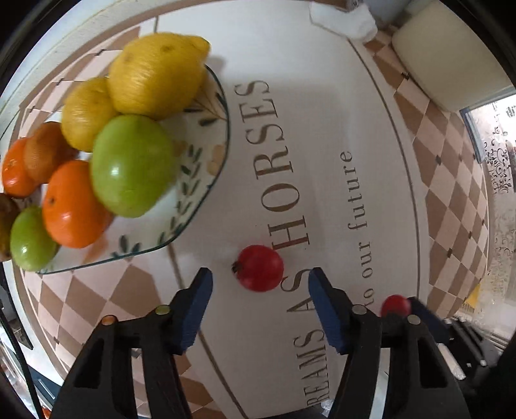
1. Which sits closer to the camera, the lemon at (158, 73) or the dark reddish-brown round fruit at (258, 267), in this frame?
the lemon
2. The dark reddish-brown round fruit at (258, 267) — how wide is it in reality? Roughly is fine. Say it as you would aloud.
three centimetres
